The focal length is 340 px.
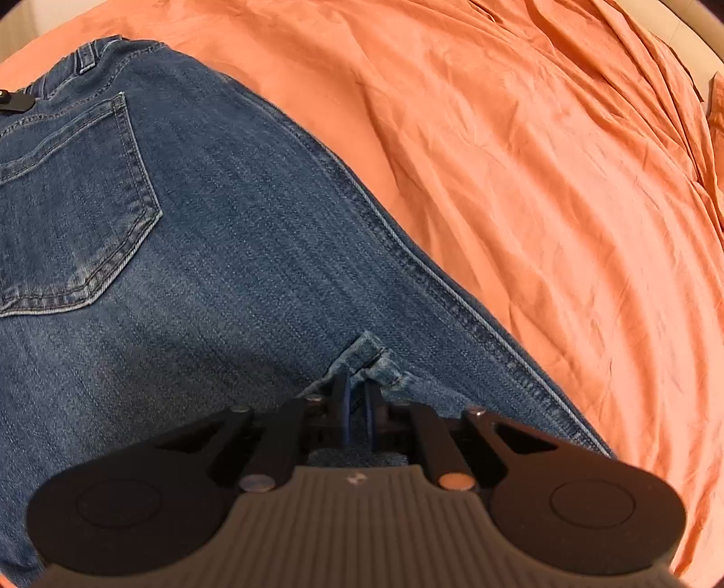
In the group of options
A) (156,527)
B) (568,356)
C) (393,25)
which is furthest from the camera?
(393,25)

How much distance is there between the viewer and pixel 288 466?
0.198ft

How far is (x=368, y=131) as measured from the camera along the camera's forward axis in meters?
0.183

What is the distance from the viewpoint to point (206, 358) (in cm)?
12.6

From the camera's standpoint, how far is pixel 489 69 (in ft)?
0.894

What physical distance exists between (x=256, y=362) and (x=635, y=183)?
397mm

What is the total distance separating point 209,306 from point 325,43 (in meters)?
0.249

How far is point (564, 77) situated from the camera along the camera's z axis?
322 millimetres

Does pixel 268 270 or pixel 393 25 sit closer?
pixel 268 270

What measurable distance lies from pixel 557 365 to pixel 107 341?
0.219m

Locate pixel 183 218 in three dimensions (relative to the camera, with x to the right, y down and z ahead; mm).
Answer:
(-85, -41, 143)

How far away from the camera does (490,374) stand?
0.452 feet

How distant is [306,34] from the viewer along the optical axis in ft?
0.752

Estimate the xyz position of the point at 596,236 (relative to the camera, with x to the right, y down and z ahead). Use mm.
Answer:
(170, -49, 197)

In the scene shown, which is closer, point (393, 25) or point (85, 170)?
point (85, 170)

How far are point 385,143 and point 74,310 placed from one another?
0.192 m

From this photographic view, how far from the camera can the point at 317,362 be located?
135 mm

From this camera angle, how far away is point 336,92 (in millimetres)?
194

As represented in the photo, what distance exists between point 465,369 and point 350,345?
5.0 centimetres

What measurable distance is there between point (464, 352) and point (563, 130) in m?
0.271

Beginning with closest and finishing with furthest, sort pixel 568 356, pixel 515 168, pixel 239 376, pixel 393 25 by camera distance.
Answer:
pixel 239 376 < pixel 568 356 < pixel 515 168 < pixel 393 25

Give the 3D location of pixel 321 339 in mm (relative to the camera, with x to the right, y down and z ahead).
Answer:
(-16, 14, 139)

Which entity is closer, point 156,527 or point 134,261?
point 156,527
